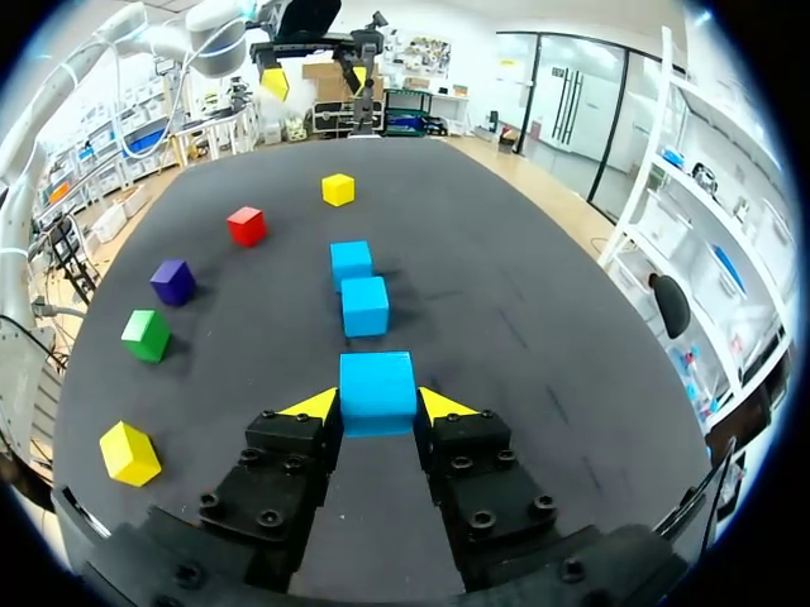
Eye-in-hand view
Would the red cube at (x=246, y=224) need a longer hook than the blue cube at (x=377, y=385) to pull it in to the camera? yes
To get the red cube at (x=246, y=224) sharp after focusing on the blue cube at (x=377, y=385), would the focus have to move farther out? yes
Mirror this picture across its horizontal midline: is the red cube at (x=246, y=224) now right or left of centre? left
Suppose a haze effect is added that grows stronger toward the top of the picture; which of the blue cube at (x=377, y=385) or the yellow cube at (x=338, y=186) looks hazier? the yellow cube
